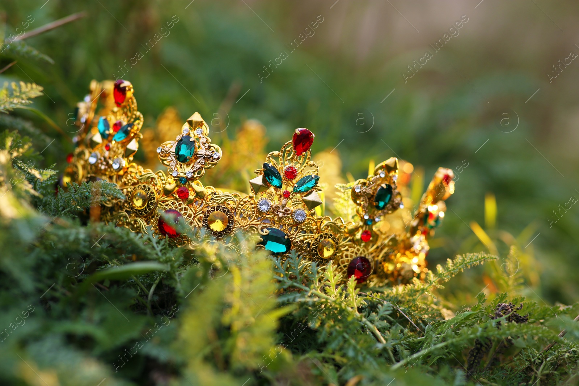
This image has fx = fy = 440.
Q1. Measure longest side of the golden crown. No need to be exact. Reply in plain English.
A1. Based on the photo, the length of the golden crown is estimated at 6 inches.

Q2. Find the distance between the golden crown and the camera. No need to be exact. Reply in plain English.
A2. In camera coordinates, the golden crown has a depth of 7 inches.

